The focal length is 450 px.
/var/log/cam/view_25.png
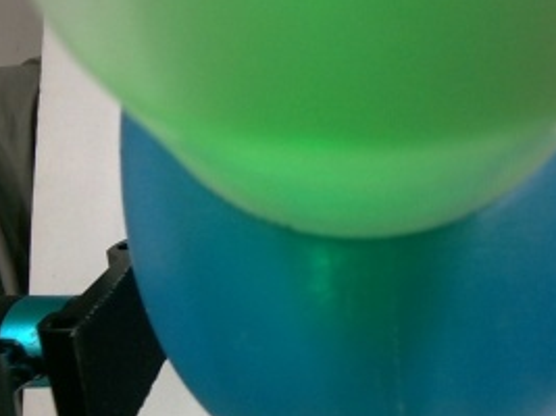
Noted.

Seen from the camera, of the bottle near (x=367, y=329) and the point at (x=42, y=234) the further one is the point at (x=42, y=234).
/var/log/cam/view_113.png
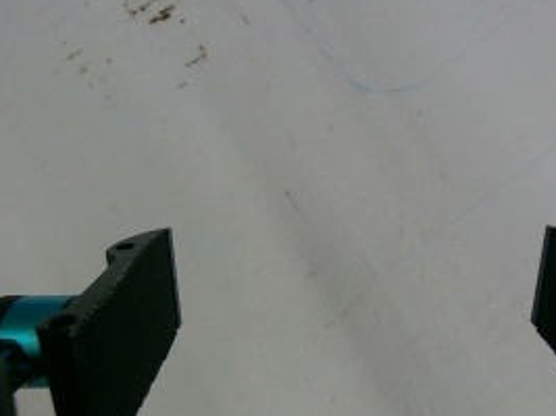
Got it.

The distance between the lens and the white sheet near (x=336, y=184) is 24.4 cm.
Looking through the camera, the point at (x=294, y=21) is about 26.0 cm away.
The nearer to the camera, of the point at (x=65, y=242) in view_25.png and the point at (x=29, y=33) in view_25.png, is the point at (x=65, y=242) in view_25.png.
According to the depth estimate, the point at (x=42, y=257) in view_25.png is 23.0 cm from the camera.
